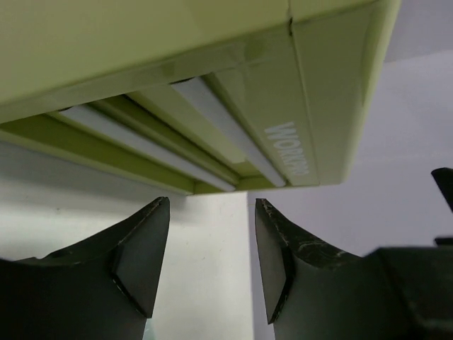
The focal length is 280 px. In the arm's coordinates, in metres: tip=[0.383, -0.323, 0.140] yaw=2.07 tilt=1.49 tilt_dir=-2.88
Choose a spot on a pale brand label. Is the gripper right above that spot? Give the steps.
Pale brand label: at (288, 144)
Going straight down, the gripper lands at: (42, 221)
Gap right in the image: about 0.032 m
Gap up in the image: about 0.048 m
Image right, in the arm's axes = (cos(yaw), sin(yaw)) = (cos(2.07), sin(2.07)) = (-0.479, 0.878)
Image up, in the arm's axes = (-sin(yaw), cos(yaw)) = (-0.878, -0.479)
Move = gap right * image right + gap up * image up = 0.032 * (-0.479, 0.878) + 0.048 * (-0.878, -0.479) = (-0.057, 0.005) m
Goal = tip + move = (0.383, -0.323) + (-0.057, 0.005) = (0.326, -0.318) m
Length of the move = sqrt((-0.057)^2 + 0.005^2) = 0.057 m
Lined up (within 0.02 m)? 0.057 >= 0.02, so no
